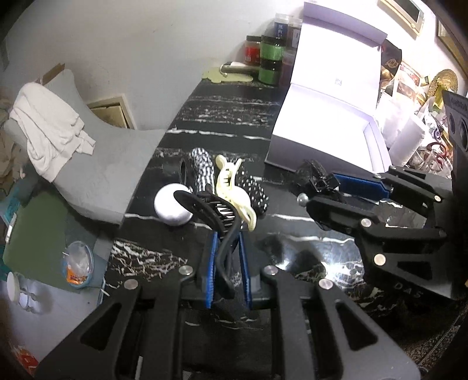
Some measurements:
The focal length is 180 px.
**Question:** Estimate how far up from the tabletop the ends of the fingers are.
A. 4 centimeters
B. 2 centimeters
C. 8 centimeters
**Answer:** C

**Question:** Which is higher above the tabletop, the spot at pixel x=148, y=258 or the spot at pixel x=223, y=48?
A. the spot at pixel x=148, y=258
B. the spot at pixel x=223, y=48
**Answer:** B

